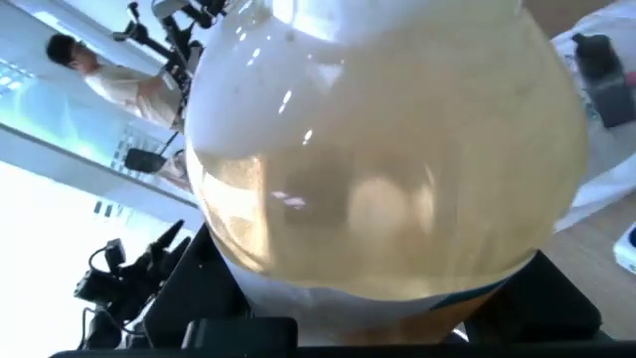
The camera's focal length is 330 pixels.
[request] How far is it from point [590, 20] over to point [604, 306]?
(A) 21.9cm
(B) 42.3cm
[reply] B
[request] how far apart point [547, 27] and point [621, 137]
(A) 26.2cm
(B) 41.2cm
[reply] A
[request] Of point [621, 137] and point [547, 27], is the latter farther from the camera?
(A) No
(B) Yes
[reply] B
